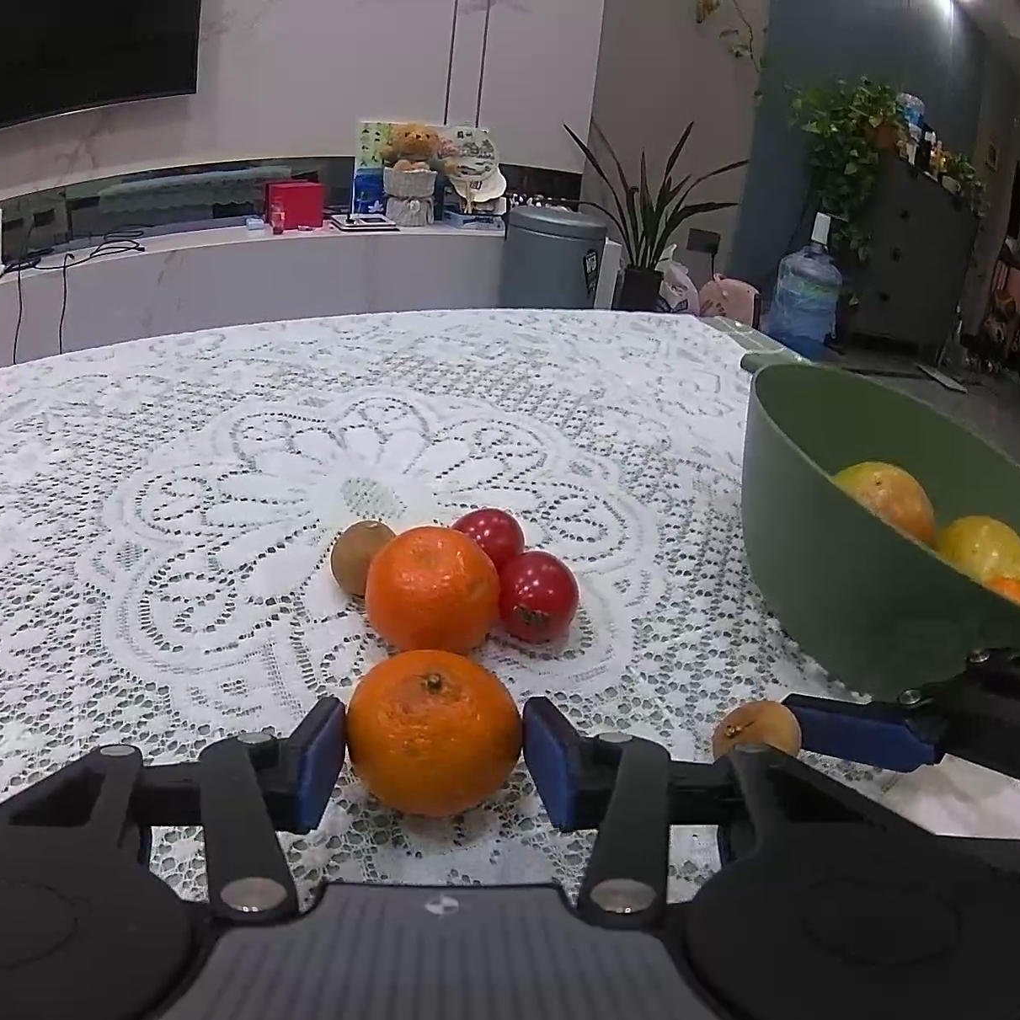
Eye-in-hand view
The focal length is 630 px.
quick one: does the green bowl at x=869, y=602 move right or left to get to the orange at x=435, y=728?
Left
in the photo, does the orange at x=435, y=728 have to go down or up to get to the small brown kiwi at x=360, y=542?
Up
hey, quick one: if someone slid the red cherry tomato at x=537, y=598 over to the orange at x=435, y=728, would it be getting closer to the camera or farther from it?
Closer
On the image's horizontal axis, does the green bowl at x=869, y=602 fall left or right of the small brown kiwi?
Right
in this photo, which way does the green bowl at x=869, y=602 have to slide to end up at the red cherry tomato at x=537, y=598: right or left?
Left
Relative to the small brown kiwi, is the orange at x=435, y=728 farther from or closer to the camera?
Closer
